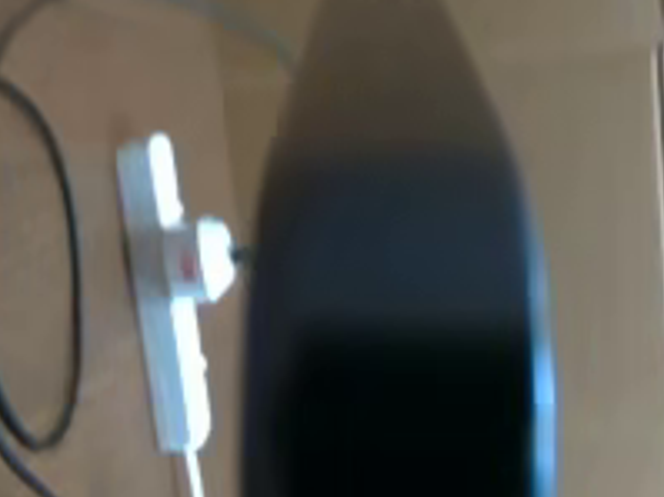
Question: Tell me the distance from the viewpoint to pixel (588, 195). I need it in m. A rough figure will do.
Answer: ~1.07 m

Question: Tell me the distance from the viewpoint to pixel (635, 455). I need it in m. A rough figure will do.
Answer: ~1.11 m

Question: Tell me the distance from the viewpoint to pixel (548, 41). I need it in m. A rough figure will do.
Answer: ~1.06 m

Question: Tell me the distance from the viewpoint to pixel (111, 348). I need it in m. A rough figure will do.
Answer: ~0.65 m

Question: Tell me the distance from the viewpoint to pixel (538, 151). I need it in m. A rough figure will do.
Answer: ~1.07 m

